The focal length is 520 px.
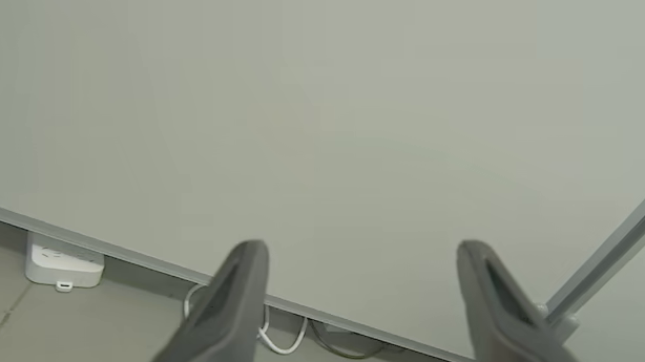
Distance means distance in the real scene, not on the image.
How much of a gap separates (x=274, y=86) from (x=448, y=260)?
370mm

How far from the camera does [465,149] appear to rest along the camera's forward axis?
26.66 inches

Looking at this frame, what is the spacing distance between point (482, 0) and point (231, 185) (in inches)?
15.13

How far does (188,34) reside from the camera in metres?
0.598

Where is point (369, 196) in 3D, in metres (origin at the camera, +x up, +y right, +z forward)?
(-0.022, 0.065, 0.709)

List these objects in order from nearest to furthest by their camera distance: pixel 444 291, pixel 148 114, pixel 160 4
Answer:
pixel 160 4
pixel 148 114
pixel 444 291

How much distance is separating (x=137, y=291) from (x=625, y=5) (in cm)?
77.0

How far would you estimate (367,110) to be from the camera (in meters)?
0.647

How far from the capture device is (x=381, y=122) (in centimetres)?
65.6

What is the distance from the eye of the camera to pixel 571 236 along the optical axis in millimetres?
756

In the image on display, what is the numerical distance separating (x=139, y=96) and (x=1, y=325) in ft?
1.078

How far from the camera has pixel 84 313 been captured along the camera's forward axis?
715 mm

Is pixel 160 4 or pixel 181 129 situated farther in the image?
pixel 181 129

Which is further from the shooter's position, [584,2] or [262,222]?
[262,222]

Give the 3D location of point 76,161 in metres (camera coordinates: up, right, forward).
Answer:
(0.023, -0.302, 0.669)

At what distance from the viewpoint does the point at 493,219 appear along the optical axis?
0.735 meters

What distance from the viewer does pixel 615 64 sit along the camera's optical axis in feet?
2.046

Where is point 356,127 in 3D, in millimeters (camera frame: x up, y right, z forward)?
(68, 44, 658)

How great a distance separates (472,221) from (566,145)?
0.169m

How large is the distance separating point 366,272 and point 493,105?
0.308 meters

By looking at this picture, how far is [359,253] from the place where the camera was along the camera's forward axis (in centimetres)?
75.6

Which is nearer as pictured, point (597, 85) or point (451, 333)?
point (597, 85)

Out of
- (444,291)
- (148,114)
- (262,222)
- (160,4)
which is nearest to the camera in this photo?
(160,4)
